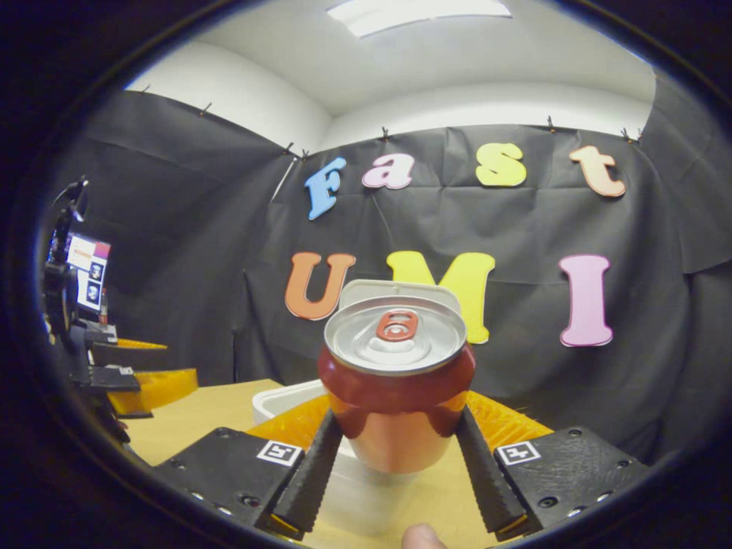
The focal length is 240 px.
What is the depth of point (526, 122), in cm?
78.9
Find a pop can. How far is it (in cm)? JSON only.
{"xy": [396, 364], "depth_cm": 7.8}
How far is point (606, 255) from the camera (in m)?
0.530
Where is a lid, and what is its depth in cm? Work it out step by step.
Position in the image: (393, 334)
Opposite edges: (325, 335), (465, 335)
Size in pixels = 465 - 325 = 140 px
True size: about 5.6 cm
Distance from the camera = focal length * true size / size in pixels = 240 * 5.6 / 140 = 9.6 cm
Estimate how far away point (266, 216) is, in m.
1.101
